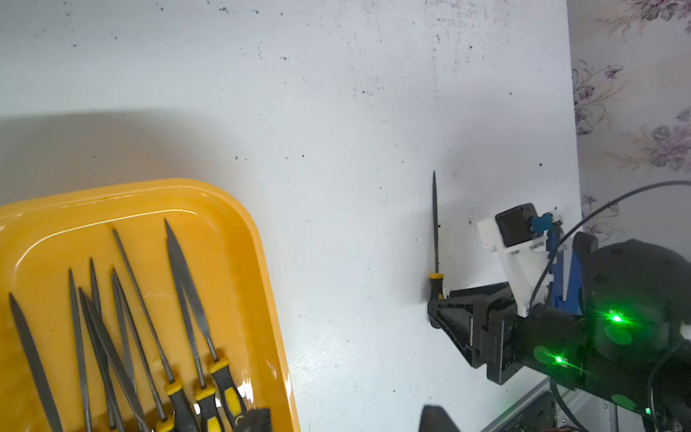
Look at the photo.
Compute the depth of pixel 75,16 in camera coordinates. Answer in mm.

I'd say 241mm.

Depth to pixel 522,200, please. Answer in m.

About 0.501m.

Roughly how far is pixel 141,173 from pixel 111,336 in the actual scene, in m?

Around 0.116m, point to point.

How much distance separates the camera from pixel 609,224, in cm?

62.7cm from the camera.

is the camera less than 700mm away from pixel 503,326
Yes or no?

Yes.

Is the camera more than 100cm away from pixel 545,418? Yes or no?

No.

